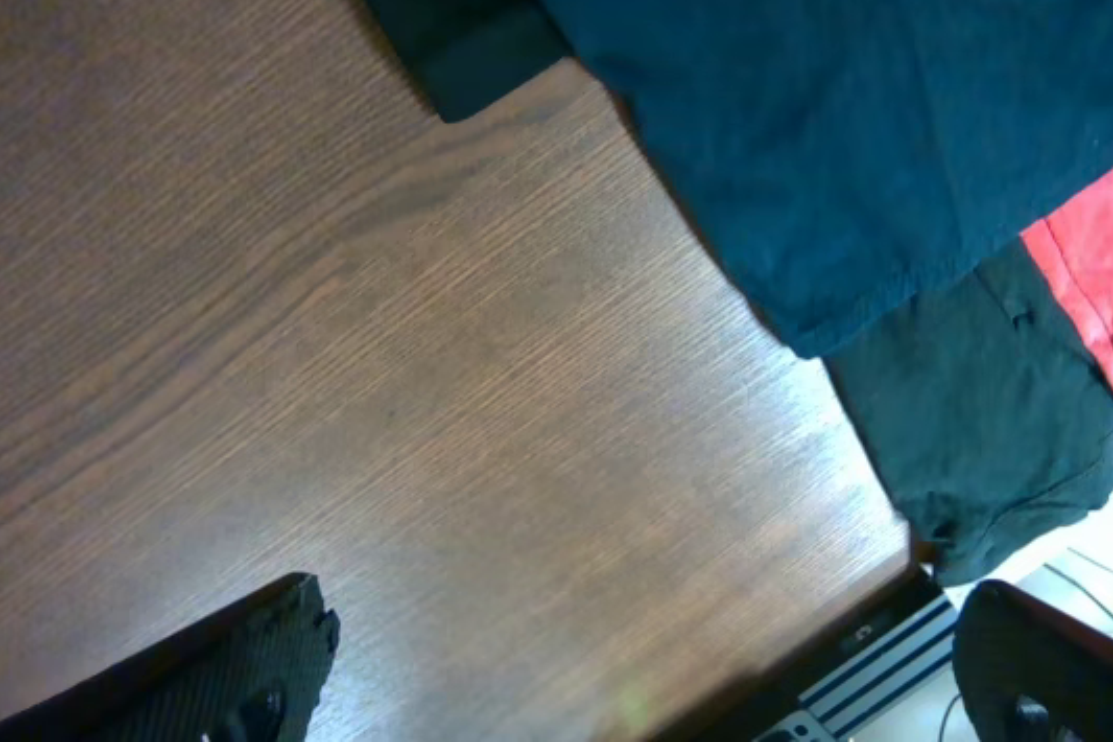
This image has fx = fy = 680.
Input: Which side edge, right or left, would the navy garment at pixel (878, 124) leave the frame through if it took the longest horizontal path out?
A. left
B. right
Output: A
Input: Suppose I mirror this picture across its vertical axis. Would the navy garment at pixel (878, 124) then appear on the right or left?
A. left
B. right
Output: A
